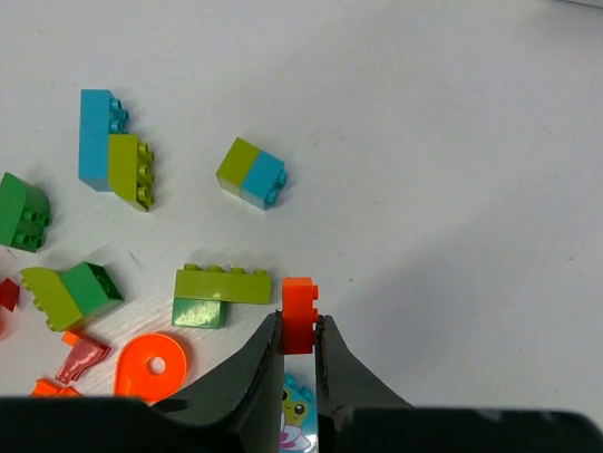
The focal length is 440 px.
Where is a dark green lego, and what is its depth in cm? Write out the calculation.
Pixel: (21, 217)
Edge pixels: (10, 245), (32, 185)
Apparent size = √((32 - 10)² + (245 - 185)²) = 64 px
Real size ≈ 4.3 cm
Depth = focal length · real size / apparent size = 440 · 4.3 / 64 = 29.6 cm
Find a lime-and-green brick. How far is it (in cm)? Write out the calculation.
Pixel: (216, 285)
Edge pixels: (176, 280), (270, 287)
Apparent size = √((270 - 176)² + (287 - 280)²) = 94 px
Real size ≈ 6.2 cm
Depth = focal length · real size / apparent size = 440 · 6.2 / 94 = 29.0 cm
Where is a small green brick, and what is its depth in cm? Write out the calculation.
Pixel: (190, 312)
Edge pixels: (173, 311), (225, 315)
Apparent size = √((225 - 173)² + (315 - 311)²) = 52 px
Real size ≈ 3.4 cm
Depth = focal length · real size / apparent size = 440 · 3.4 / 52 = 28.8 cm
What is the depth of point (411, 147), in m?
0.350
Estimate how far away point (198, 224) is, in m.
0.327
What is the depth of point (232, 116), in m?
0.337
